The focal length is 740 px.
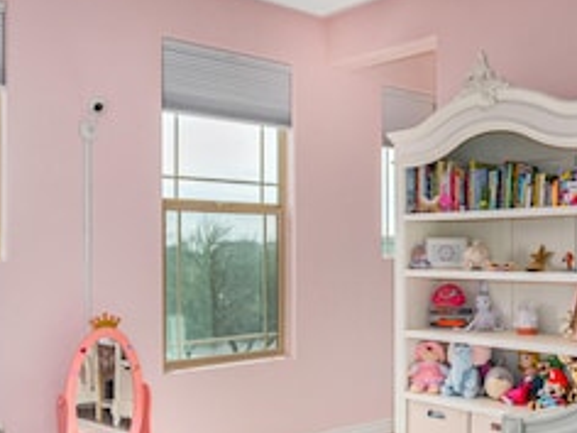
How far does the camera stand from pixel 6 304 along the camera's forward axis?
3286 millimetres

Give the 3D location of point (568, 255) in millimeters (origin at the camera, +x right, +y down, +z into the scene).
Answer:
(1200, 169, 3109)

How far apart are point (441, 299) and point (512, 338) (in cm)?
51

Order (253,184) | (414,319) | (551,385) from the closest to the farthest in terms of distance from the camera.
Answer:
(551,385), (414,319), (253,184)

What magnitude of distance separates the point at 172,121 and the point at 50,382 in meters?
1.40

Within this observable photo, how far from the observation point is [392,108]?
4.83 m

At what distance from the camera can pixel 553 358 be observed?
3.10 meters

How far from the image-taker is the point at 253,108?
13.5 feet

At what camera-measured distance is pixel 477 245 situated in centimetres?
340

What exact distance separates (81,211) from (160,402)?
102cm

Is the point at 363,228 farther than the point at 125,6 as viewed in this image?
Yes

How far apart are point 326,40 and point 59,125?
174cm

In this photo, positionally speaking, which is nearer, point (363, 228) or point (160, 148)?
point (160, 148)

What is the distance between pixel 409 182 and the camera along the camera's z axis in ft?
11.5

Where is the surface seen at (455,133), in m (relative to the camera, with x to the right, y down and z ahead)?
(0.73, -0.36, 3.19)

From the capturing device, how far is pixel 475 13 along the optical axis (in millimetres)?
3612

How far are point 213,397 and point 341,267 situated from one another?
3.60 feet

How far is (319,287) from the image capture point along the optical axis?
4342 millimetres

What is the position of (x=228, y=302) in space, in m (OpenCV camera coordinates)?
(-0.32, 0.47, 4.05)

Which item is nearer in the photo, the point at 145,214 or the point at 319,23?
the point at 145,214

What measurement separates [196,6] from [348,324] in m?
2.02

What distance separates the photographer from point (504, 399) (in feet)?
10.1

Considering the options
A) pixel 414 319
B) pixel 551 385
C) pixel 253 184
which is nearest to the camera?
pixel 551 385
